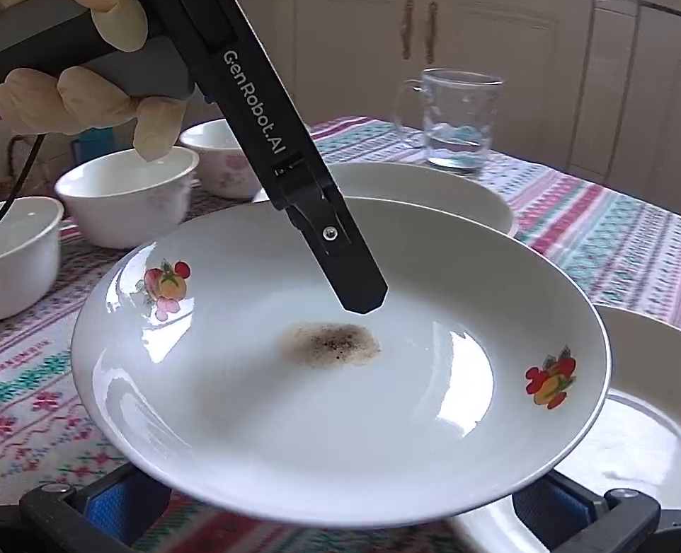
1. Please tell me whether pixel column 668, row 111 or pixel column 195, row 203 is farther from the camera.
I'd go with pixel column 668, row 111.
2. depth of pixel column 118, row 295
I'd estimate 165 mm.
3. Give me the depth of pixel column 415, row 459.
141 mm or so.
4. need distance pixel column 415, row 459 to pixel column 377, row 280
~58 mm
